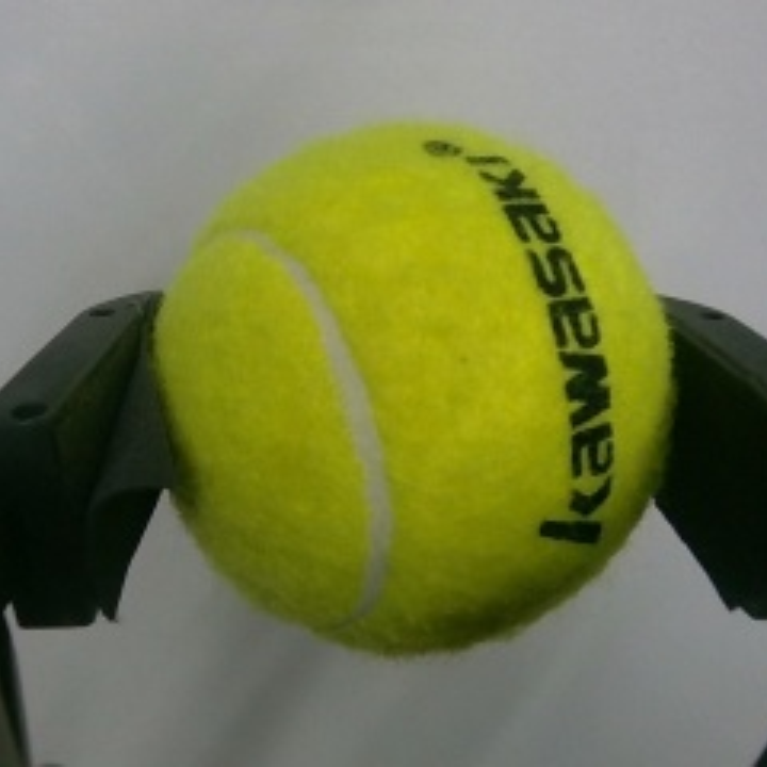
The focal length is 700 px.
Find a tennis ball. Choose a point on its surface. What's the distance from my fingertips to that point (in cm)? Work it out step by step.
Where the fingertips would meet: at (395, 353), depth ≈ 10.8 cm
Tennis ball: at (413, 340), depth ≈ 5.8 cm
Forward = object depth - fingertip depth = 5.8 - 10.8 = -5.0 cm
Right of the fingertips ≈ -0.1 cm
Down from the fingertips ≈ 0.1 cm
Distance = √(forward² + right² + down²) = √((-5.0)² + (-0.1)² + 0.1²) = 5.0 cm
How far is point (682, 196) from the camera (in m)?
0.17
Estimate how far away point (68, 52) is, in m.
0.16
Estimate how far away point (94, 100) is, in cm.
16.1
